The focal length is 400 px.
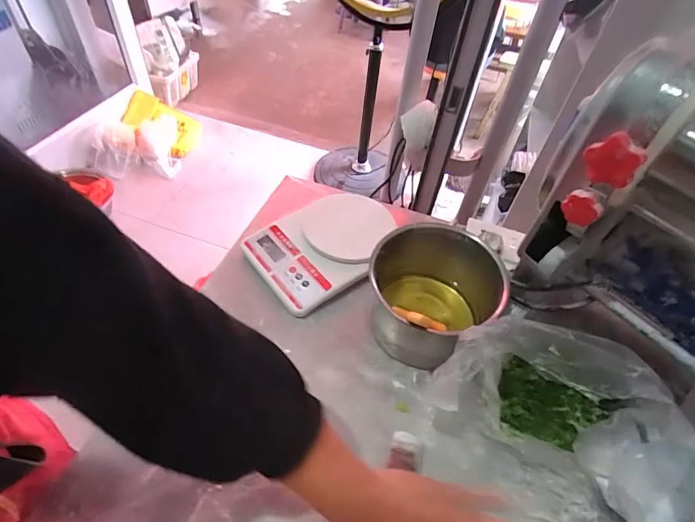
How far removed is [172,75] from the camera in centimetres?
207.0

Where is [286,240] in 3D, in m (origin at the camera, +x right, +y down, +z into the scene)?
(-0.087, -0.030, 0.578)

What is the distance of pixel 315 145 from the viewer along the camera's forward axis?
2.080m

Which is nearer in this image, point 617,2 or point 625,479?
point 625,479

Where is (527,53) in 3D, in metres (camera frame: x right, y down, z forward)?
(0.306, -0.353, 0.686)

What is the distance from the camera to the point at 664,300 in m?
0.431

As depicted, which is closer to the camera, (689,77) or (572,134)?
(689,77)

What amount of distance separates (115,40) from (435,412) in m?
2.070

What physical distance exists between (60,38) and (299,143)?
1.122m

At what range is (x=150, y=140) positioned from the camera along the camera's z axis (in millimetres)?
1775

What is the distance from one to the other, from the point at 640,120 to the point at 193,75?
2.344 m

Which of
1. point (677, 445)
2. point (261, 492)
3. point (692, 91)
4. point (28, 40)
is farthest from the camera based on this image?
point (28, 40)

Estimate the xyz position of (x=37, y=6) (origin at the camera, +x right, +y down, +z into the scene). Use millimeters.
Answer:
(-1319, -1082, 1713)

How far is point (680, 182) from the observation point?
296 mm

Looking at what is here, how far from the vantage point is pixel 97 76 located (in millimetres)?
1830

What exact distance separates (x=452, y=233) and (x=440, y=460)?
260 mm

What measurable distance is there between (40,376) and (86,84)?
2.048 meters

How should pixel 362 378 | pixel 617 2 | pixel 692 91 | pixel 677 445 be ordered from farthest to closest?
pixel 617 2 > pixel 362 378 > pixel 677 445 > pixel 692 91

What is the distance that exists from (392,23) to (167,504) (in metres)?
1.504

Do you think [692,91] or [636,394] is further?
[636,394]

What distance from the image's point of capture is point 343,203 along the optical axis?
0.609 metres

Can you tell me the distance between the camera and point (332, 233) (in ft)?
2.118

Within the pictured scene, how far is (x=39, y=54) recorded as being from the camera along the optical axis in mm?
1726
